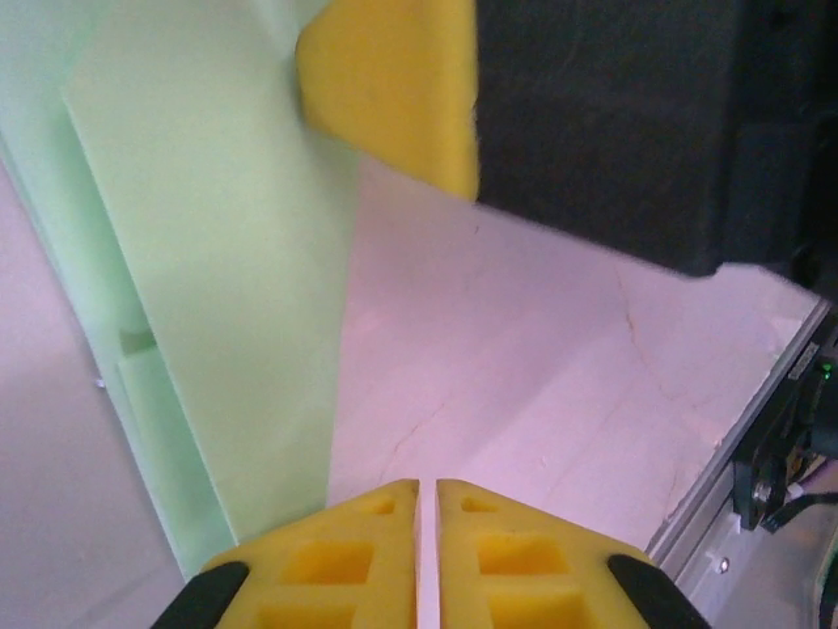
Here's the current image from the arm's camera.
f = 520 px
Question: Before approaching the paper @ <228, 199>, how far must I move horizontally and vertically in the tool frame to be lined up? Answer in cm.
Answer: Move 3.4cm left and 5.2cm up.

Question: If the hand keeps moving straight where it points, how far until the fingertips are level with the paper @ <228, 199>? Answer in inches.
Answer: Looks like 0.6in.

